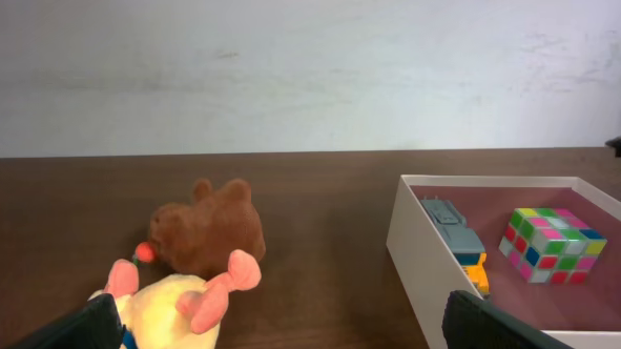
In pixel coordinates, is x of the multicoloured puzzle cube at (552, 246) minus x of the brown plush positive or negative?
positive
If a finger tracing straight across the picture must touch the multicoloured puzzle cube at (552, 246) before the brown plush, does it start from the left or right?
right
